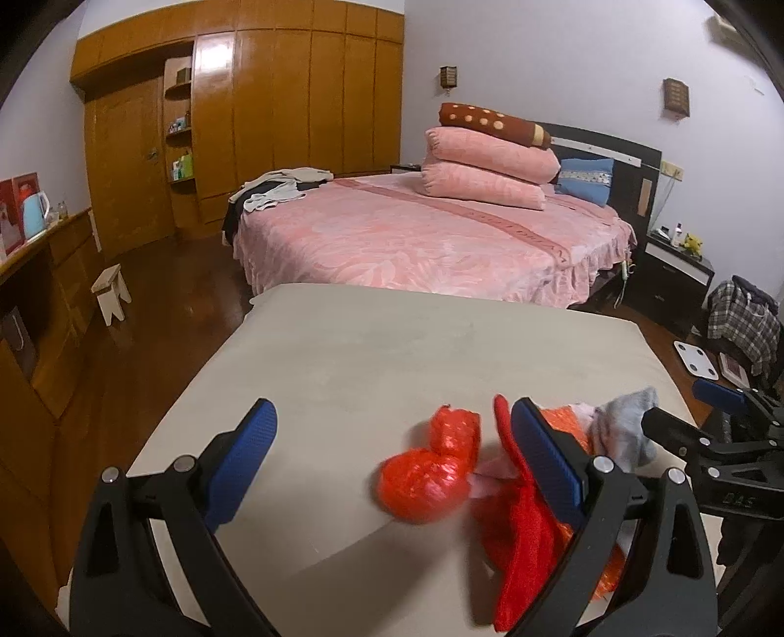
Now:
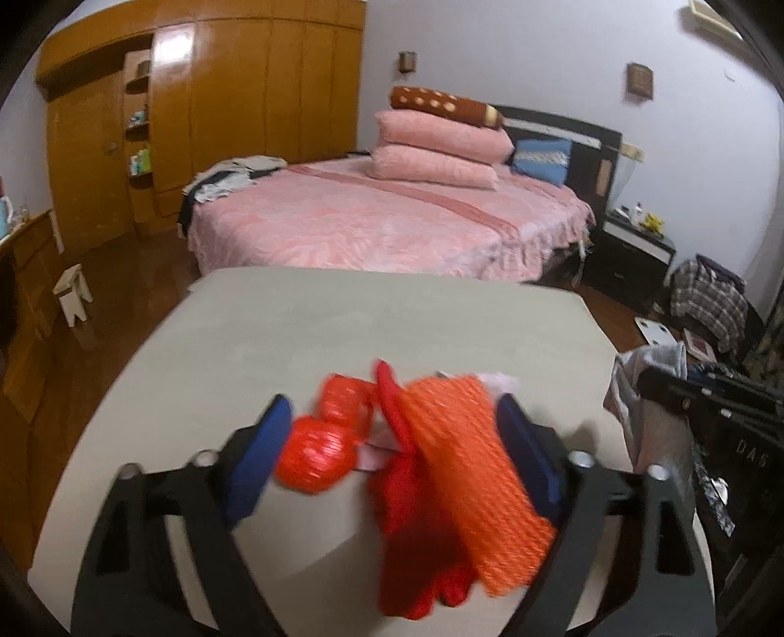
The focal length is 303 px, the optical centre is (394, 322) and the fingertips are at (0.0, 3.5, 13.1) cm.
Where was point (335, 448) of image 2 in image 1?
[451, 479]
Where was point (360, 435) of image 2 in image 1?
[470, 465]
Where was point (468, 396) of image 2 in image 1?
[567, 426]
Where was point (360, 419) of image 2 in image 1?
[470, 450]
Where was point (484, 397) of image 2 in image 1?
[576, 426]
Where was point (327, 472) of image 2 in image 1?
[444, 503]
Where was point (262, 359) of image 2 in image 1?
[348, 384]
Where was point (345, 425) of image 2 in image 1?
[460, 456]
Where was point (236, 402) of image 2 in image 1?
[323, 425]
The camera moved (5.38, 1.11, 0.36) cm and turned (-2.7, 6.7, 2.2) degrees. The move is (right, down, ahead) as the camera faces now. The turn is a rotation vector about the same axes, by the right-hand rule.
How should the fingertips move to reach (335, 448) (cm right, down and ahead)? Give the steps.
Same point in image 1: (451, 479)
Lens distortion: too large to triangulate
Depth ≈ 16.7 cm
Right of the camera ≈ -3.5 cm
Down from the camera ≈ 7.6 cm
From the fingertips = (right, down, depth) - fingertips = (-3.5, 7.6, 16.7) - (0.0, 3.5, 13.1) = (-3.5, 4.1, 3.6) cm
Would the fingertips close on that exact spot? no
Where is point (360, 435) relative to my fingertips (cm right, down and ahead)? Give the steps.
Same point in image 1: (470, 465)
Lens distortion: too large to triangulate
Depth ≈ 18.6 cm
Right of the camera ≈ -2.2 cm
Down from the camera ≈ 7.4 cm
From the fingertips = (right, down, depth) - fingertips = (-2.2, 7.4, 18.6) - (0.0, 3.5, 13.1) = (-2.2, 3.9, 5.5) cm
Would the fingertips close on that exact spot? no
